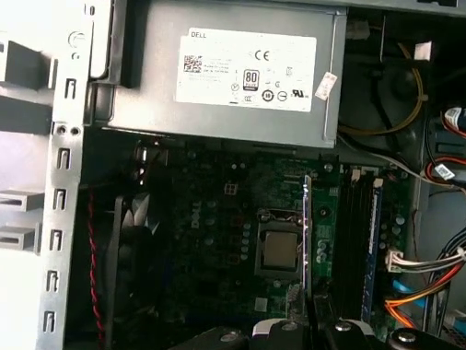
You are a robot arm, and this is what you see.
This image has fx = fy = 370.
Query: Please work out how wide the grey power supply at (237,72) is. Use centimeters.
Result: 7.8cm
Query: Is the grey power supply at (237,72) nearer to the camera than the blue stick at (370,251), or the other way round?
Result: the grey power supply
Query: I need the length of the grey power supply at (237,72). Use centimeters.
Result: 11.8cm
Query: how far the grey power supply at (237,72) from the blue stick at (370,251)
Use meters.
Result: 0.207m
